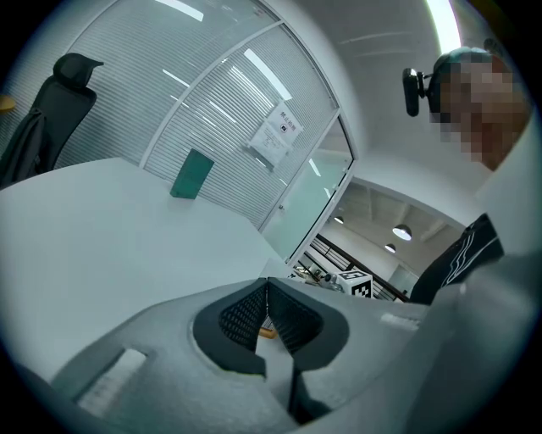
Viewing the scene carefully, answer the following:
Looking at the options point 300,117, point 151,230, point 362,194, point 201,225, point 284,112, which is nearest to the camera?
point 151,230

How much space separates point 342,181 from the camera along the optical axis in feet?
6.15

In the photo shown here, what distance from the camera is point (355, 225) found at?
4646mm

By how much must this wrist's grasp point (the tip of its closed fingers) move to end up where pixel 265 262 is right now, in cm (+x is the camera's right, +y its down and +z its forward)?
(-2.8, 16.9, 46.9)

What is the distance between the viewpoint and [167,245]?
0.29 m

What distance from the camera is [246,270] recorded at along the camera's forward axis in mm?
431

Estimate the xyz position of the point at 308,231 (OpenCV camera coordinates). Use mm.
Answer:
(630, 272, 2014)

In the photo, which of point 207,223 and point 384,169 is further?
point 384,169

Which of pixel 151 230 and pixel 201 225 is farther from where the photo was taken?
pixel 201 225

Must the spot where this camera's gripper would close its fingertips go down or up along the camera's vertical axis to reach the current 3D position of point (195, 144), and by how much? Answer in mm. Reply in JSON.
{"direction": "up", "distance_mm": 515}

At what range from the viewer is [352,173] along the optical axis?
1870 millimetres

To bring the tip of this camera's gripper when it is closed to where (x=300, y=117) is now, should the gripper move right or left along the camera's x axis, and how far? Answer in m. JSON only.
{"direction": "right", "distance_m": 0.274}

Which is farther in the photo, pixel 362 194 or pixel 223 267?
pixel 362 194

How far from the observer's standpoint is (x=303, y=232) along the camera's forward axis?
2036mm

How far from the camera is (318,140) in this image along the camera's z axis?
1219 millimetres

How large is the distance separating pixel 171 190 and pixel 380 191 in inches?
101.81

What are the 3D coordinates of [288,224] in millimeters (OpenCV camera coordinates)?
(307, 151, 2096)

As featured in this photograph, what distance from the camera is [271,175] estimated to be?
1.13 m

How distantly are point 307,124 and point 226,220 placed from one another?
116.6 centimetres

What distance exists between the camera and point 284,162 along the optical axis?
3.740ft

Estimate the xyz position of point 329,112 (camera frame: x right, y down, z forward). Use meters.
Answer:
(0.682, -1.169, 1.144)

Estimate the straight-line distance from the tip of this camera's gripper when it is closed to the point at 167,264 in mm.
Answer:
291

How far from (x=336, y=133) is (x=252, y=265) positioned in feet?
6.29

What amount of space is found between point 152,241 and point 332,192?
2193mm

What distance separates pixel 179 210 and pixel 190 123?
0.59 m

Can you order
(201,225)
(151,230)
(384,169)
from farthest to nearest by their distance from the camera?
(384,169) > (201,225) > (151,230)

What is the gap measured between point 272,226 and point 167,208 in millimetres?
1777
